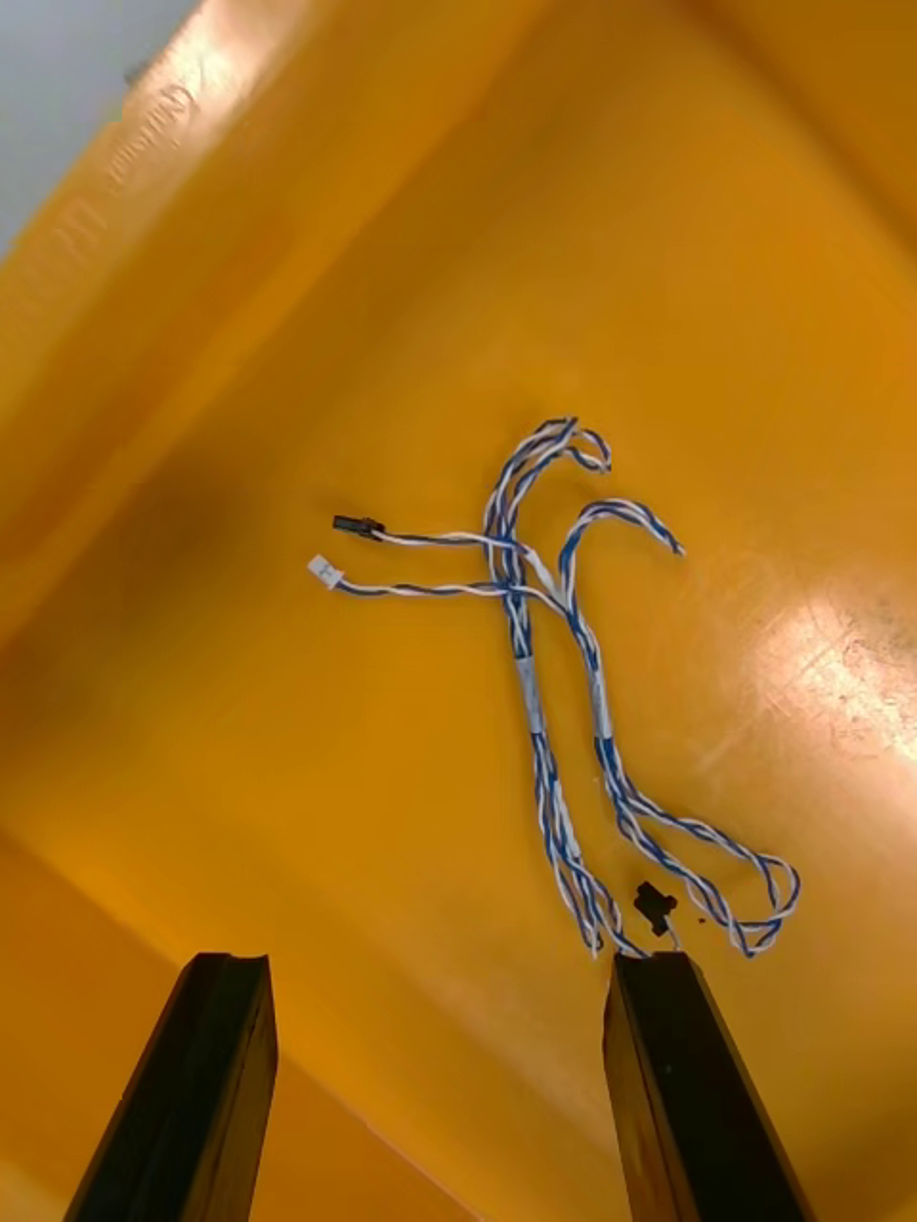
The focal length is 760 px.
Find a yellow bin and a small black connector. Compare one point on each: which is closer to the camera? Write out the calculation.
Yellow bin: pixel (277, 273), depth ~ 16.8 cm
Small black connector: pixel (648, 902), depth ~ 20.5 cm
Depths: 16.8 < 20.5
Closer: yellow bin
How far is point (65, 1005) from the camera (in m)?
0.185
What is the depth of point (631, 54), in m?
0.168
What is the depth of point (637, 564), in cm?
18.9
